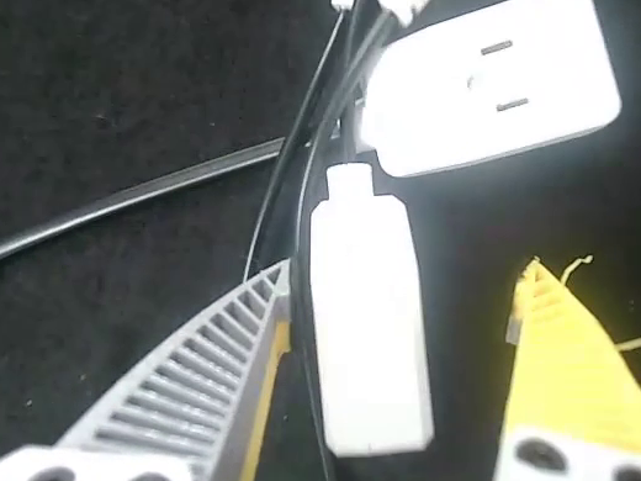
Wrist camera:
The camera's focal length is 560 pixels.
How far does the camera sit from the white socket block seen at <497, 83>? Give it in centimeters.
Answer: 11.4
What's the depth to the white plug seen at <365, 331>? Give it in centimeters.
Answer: 10.3
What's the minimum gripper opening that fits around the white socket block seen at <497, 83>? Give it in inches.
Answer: 1.2
